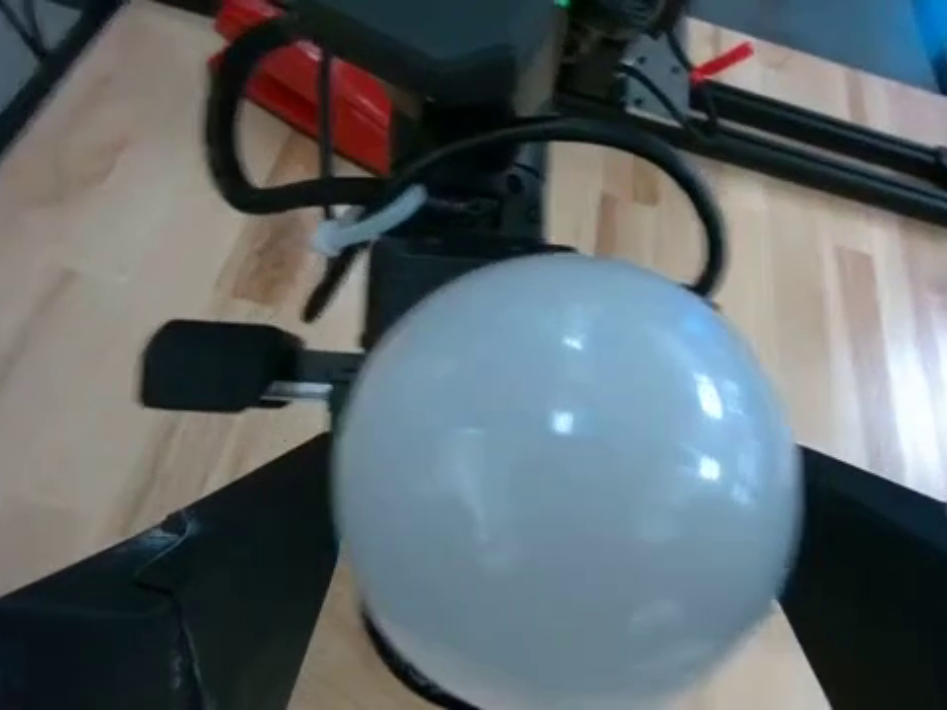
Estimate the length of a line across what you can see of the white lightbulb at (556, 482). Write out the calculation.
Actual size ≈ 6.4 cm
Endpoints: (332, 482), (801, 482)
Size in the image = 801 - 332 = 469 px
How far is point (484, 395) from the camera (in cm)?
7.8
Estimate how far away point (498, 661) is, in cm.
7.8
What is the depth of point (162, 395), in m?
0.181
